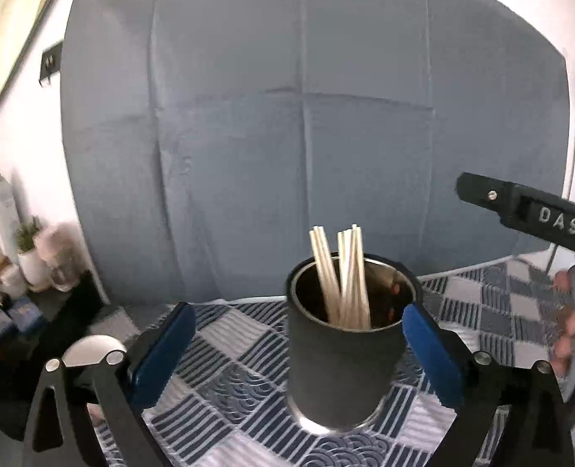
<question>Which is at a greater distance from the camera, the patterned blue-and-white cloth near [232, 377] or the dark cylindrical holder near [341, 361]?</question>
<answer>I'd go with the patterned blue-and-white cloth.</answer>
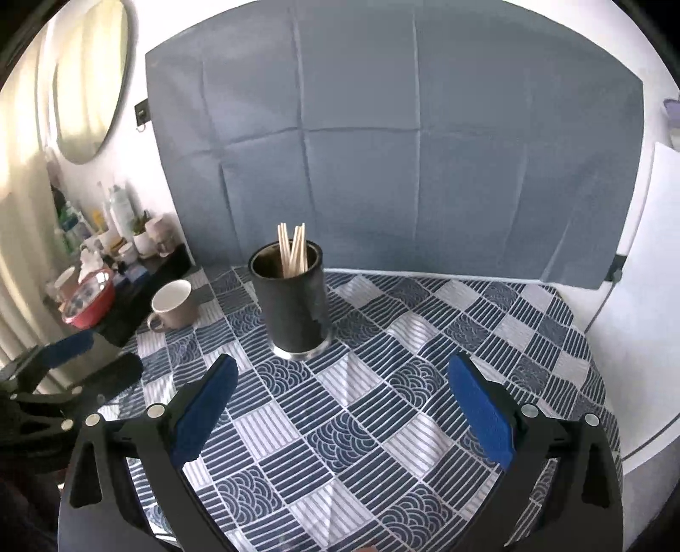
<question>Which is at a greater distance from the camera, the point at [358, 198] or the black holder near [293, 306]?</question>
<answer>I'd go with the point at [358, 198].</answer>
